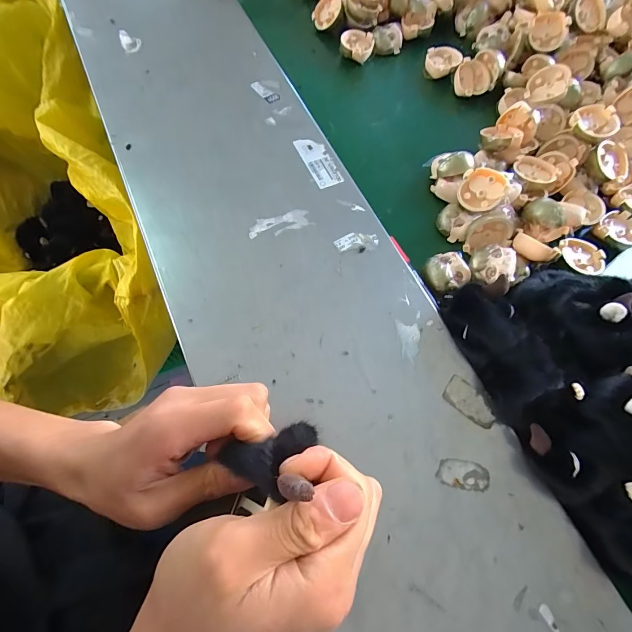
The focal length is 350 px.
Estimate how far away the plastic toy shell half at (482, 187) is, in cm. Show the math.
Edge pixels: (457, 190), (508, 190)
True size ~ 5.6 cm
Size in pixels = 508 - 457 = 51 px
Distance = focal length * true size / size in pixels = 350 * 5.6 / 51 = 38.4 cm
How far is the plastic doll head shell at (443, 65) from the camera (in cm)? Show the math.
Edge pixels: (424, 60), (463, 60)
True size ~ 5.6 cm
Size in pixels = 463 - 424 = 39 px
Distance = focal length * true size / size in pixels = 350 * 5.6 / 39 = 50.3 cm
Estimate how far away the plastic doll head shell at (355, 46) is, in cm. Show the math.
Edge pixels: (357, 29), (357, 63)
True size ~ 5.0 cm
Size in pixels = 63 - 29 = 34 px
Distance = focal length * true size / size in pixels = 350 * 5.0 / 34 = 51.5 cm
